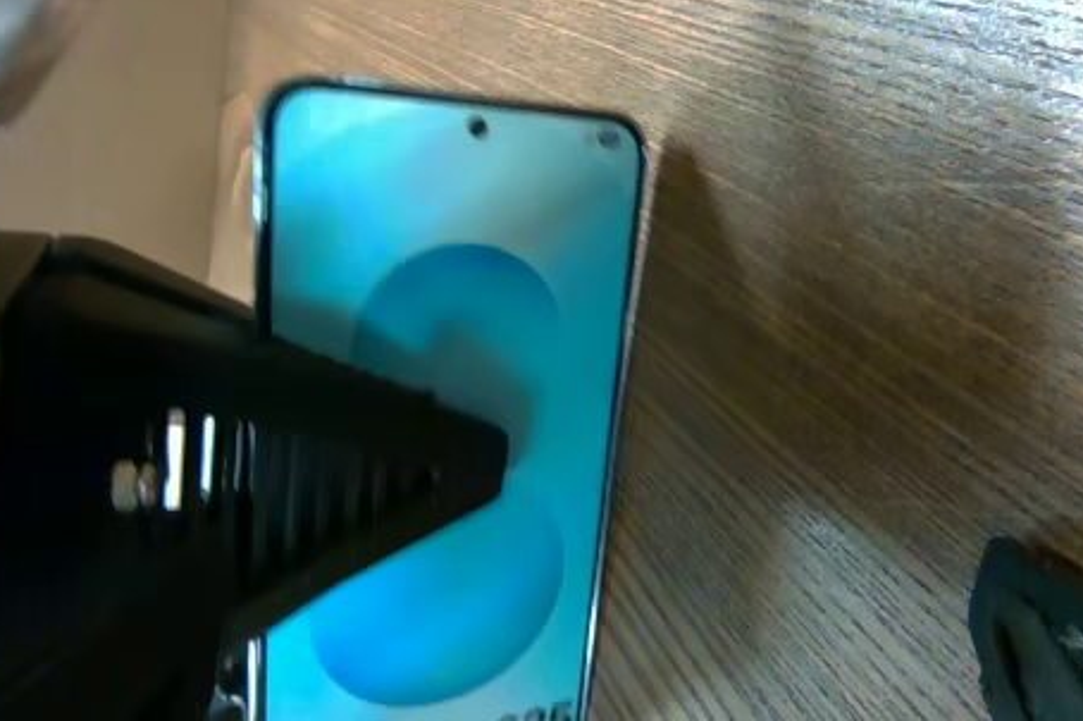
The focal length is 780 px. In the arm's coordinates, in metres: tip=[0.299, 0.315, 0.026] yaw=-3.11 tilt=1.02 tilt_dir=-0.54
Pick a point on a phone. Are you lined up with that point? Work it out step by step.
Phone: pixel (449, 204)
Spot straight below the gripper: (832, 523)
Error right in the image ≈ -0.044 m
Error up in the image ≈ 0.051 m
Image right, in the arm's axes = (cos(yaw), sin(yaw)) = (cos(-3.11), sin(-3.11)) = (-1.000, -0.032)
Image up, in the arm's axes = (-sin(yaw), cos(yaw)) = (0.032, -1.000)
Move = error right · image right + error up · image up = -0.044 · (-1.000, -0.032) + 0.051 · (0.032, -1.000) = (0.046, -0.050) m
Goal = tip + move = (0.299, 0.315) + (0.046, -0.050) = (0.345, 0.265) m
Distance to move = √(0.046² + (-0.050)²) = 0.068 m
Lined up (within 0.02 m)? 0.068 ≥ 0.02, so no
